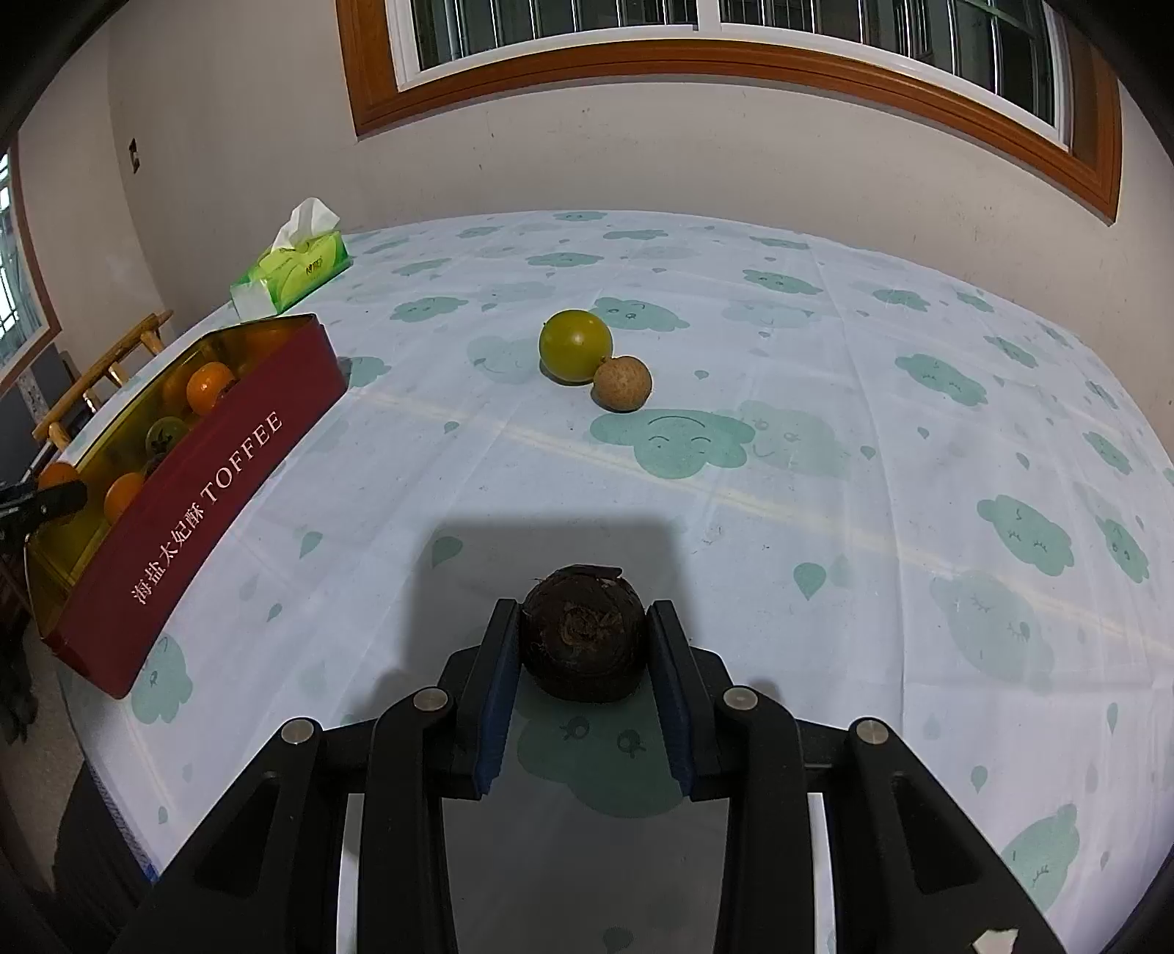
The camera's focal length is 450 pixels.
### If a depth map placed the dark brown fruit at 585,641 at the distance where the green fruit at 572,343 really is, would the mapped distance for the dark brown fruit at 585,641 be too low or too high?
too high

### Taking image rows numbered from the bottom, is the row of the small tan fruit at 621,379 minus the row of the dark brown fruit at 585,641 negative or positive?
positive

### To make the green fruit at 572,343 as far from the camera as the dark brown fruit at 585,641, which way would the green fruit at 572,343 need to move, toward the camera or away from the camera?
toward the camera

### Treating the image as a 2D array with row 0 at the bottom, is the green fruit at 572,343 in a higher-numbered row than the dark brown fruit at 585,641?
yes

